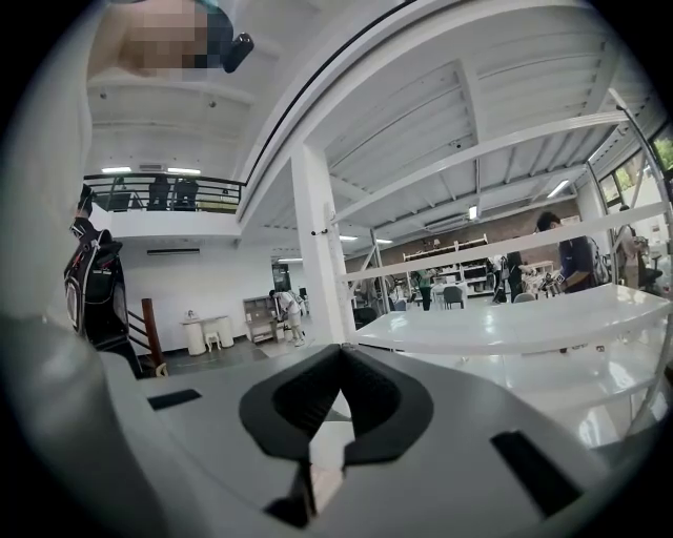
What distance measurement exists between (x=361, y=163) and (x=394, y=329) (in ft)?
6.705

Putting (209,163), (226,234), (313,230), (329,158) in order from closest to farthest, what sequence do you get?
1. (313,230)
2. (329,158)
3. (226,234)
4. (209,163)

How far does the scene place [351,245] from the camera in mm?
5283

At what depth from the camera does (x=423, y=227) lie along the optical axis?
4.517 metres

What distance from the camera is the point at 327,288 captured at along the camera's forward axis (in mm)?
1083

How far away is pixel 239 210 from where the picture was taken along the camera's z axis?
258.2 centimetres

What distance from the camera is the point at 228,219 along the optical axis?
2761 mm

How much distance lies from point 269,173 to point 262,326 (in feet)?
12.450

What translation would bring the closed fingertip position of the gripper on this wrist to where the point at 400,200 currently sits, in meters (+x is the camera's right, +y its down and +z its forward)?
(0.373, -0.475, 0.811)

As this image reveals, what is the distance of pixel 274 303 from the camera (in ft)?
14.221

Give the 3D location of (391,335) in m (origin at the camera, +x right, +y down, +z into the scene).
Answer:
(0.317, 0.431, 0.933)

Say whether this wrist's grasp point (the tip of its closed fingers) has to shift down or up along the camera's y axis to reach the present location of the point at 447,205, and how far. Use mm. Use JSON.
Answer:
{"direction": "up", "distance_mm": 542}

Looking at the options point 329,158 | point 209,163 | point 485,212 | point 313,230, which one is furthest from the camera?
point 209,163

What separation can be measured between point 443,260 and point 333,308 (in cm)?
74.9

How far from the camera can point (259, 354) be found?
256.1 centimetres

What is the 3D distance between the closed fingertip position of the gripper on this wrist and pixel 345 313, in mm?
1045

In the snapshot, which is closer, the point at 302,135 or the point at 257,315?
the point at 302,135

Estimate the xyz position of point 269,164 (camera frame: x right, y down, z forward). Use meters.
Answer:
(-0.887, -1.279, 1.670)

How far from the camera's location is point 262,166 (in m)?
1.659

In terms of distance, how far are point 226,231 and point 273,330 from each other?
2.839 meters

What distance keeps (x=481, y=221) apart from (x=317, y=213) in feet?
16.847

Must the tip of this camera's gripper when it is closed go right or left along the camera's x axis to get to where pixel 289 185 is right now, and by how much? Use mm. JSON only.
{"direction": "left", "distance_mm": 643}

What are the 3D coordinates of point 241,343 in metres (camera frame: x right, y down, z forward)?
(-2.461, 1.862, 3.321)

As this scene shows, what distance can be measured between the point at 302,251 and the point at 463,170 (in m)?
1.169

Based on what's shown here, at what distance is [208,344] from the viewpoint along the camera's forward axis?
278.5 centimetres

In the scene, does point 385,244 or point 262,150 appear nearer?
point 262,150
